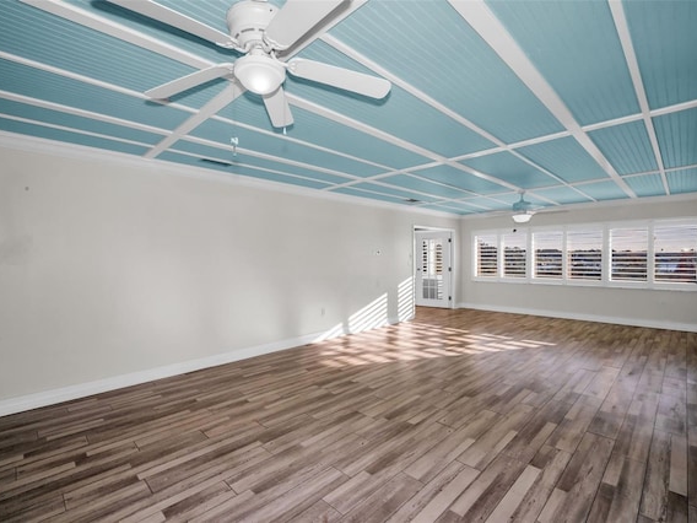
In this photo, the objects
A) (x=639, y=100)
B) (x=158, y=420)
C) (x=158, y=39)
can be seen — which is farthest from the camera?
(x=158, y=420)

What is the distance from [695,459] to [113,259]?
17.9ft

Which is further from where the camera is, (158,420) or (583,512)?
(158,420)

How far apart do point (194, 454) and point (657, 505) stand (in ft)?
9.87

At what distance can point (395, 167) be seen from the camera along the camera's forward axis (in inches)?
169

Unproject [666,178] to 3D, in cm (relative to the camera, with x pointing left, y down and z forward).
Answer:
(-463, -121, 509)

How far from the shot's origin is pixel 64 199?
340 cm

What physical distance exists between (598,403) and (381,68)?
12.2 feet

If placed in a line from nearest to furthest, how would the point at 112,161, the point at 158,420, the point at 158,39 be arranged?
the point at 158,39
the point at 158,420
the point at 112,161

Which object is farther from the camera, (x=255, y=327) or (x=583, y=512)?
(x=255, y=327)

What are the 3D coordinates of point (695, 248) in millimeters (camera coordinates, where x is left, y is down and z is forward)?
(-6353, -236, 6430)

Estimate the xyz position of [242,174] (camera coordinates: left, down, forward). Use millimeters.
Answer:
(1495, -1210, 4673)

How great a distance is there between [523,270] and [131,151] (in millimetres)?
8390

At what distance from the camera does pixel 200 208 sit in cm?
440

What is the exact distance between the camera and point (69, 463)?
239 centimetres

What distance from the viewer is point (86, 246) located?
354 cm

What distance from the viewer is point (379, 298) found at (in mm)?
7117

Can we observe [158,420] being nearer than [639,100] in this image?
No

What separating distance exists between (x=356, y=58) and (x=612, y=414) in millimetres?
3735

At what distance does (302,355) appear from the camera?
198 inches

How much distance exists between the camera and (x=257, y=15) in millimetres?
1362

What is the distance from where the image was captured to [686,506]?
2046 mm

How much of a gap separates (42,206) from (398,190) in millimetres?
4705
